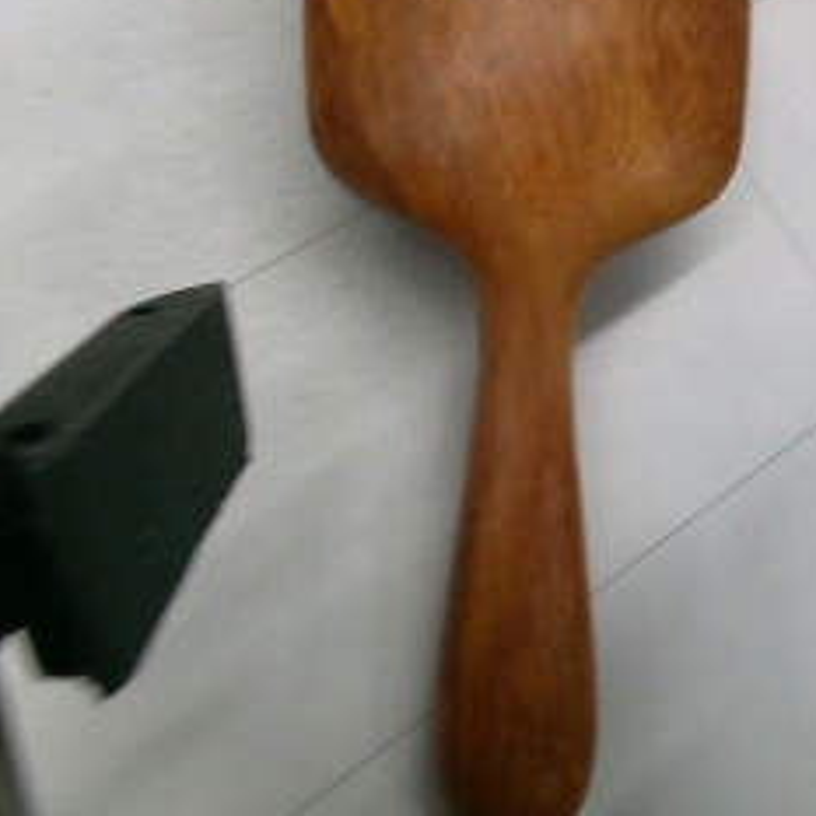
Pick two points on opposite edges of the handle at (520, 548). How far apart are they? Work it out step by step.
Actual size ≈ 2.2 cm
Edges: (460, 548), (583, 548)
Size in the image = 583 - 460 = 123 px
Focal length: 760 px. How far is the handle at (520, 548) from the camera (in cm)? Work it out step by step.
Depth = focal length · actual size / size in the image = 760 · 2.2 / 123 = 13.6 cm
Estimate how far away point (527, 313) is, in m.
0.134
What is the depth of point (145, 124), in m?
0.158
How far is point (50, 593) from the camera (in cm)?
6.5
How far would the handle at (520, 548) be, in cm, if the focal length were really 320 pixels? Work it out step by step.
Depth = focal length · actual size / size in the image = 320 · 2.2 / 123 = 5.7 cm
